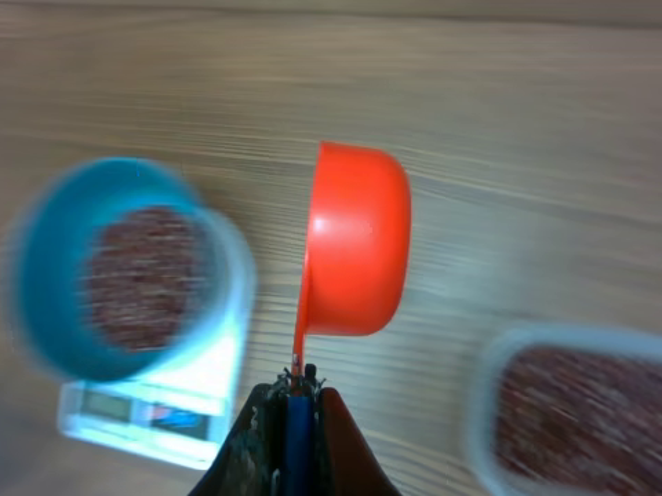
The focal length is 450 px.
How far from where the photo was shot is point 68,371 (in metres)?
0.312

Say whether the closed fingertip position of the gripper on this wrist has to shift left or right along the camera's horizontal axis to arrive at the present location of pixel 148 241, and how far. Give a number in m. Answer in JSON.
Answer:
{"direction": "left", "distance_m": 0.149}

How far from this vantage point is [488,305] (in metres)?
0.363

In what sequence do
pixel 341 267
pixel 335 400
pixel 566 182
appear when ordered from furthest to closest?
1. pixel 566 182
2. pixel 341 267
3. pixel 335 400

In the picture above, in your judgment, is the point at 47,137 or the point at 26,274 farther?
the point at 47,137

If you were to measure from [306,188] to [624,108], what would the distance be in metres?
0.269

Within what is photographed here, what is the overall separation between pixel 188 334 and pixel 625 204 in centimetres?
35.9

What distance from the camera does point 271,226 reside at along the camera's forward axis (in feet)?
1.338

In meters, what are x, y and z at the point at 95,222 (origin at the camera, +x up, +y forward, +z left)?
(0.022, 0.379, 0.205)

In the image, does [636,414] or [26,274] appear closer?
[636,414]

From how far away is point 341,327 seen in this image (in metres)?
0.126

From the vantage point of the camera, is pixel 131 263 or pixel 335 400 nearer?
pixel 335 400

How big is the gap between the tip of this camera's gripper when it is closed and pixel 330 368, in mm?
290

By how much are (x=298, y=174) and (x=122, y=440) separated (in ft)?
0.931

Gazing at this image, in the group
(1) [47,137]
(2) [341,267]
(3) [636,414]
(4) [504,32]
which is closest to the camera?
(2) [341,267]

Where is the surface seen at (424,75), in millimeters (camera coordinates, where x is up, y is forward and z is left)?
(157, 408, -84)

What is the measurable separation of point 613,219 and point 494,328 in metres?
0.126

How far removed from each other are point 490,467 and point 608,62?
0.337 meters

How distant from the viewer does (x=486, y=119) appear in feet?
1.281

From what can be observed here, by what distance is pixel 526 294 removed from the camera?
1.181ft

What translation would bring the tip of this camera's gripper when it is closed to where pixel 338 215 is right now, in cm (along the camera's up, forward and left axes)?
(4.3, 2.5, -0.7)

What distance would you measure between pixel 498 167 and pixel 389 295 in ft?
0.977

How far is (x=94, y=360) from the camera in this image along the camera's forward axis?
0.342m

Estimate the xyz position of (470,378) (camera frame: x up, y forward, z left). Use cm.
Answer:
(-10.2, 35.7, -10.9)

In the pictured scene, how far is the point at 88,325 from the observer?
0.367 metres

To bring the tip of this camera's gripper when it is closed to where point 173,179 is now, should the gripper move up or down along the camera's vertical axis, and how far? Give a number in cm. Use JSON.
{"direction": "up", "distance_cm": 8.4}

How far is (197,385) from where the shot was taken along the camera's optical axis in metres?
0.372
